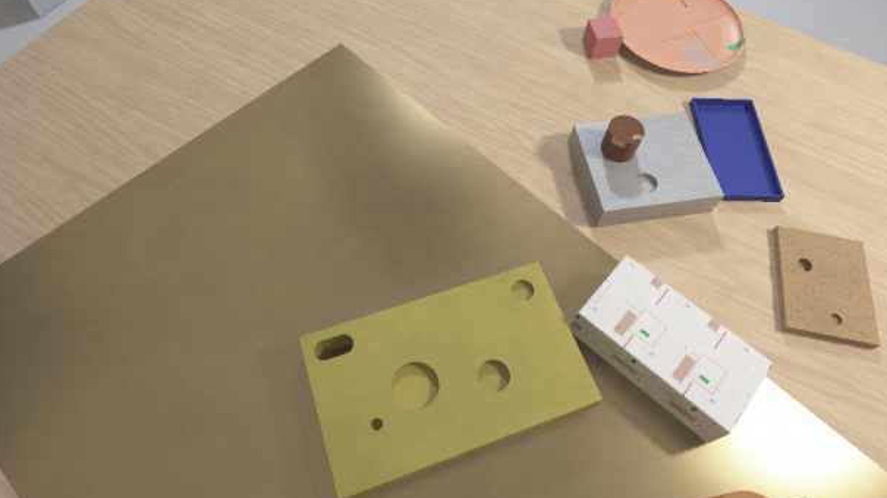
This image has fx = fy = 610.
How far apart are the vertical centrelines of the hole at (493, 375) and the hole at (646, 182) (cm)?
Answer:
23
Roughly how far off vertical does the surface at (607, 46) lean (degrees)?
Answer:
1
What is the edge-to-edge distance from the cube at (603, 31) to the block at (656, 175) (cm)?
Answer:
11
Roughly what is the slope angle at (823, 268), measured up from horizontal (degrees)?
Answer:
0
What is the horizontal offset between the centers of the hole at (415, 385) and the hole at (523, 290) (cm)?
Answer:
11
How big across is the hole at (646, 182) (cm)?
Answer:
2
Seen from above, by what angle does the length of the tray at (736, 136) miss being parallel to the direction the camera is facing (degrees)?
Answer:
4
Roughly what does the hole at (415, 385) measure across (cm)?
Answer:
4
